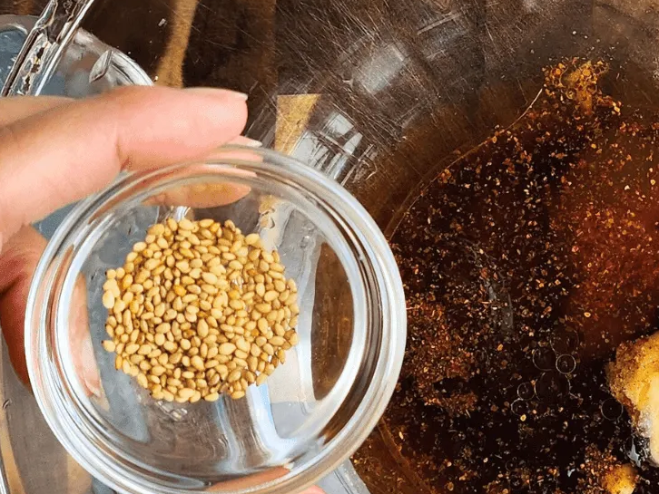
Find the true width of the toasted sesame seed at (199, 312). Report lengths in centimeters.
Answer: 3.7 cm
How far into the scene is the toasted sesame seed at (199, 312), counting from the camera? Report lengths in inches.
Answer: 11.5 in
